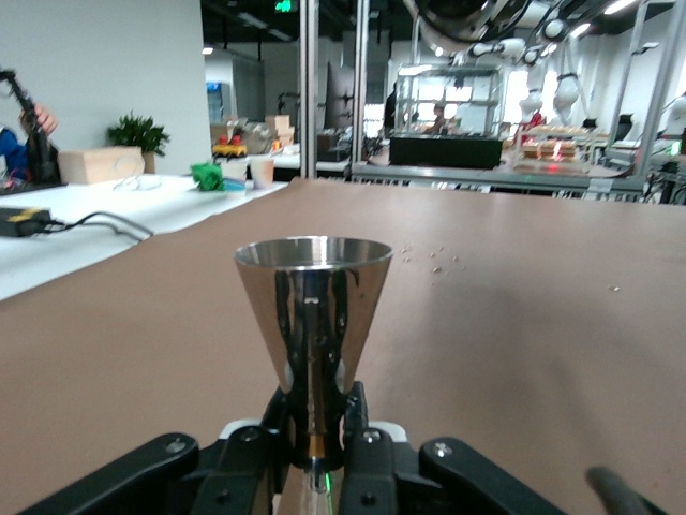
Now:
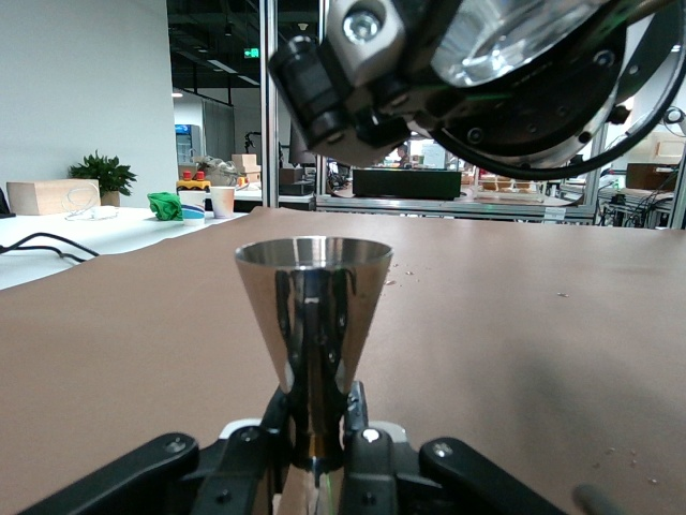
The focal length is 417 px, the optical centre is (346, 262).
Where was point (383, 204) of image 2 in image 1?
[418, 173]
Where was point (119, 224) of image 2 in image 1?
[164, 195]
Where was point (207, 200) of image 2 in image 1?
[247, 168]
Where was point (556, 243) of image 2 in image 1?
[602, 224]
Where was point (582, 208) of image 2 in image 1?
[631, 180]
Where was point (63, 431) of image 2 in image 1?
[156, 422]
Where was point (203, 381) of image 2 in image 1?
[268, 375]
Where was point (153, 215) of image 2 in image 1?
[195, 185]
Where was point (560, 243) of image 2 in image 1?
[605, 224]
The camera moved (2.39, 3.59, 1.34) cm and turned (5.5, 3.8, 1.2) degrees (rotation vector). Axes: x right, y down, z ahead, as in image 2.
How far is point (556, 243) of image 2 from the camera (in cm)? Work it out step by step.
Same point in image 1: (602, 224)
Lens distortion: small
Without the rotation = (602, 224) rotated by (-5.5, -3.8, -1.2) degrees = (564, 260)
Shift in y = 260 - 243 = 17 px
Pixels from centre = 260 - 262 = -2 px
Depth = (focal length * move down - pixels from centre * move ahead) / shift = (417 * 3.59 - (-2) * 1.34) / 17 = (1497.03 - (-2.68)) / 17 = 1499.71 / 17 = 88.2 cm
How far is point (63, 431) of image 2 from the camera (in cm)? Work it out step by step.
Same point in image 1: (156, 422)
Lens distortion: small
Without the rotation = (156, 422) rotated by (-5.5, -3.8, -1.2) degrees = (116, 481)
Shift in x = 116 - 63 = 53 px
Pixels from centre = 116 - 346 = -230 px
Depth = (focal length * move right - pixels from centre * move ahead) / shift = (417 * 2.39 - (-230) * 1.34) / 53 = (996.63 - (-308.2)) / 53 = 1304.83 / 53 = 24.6 cm
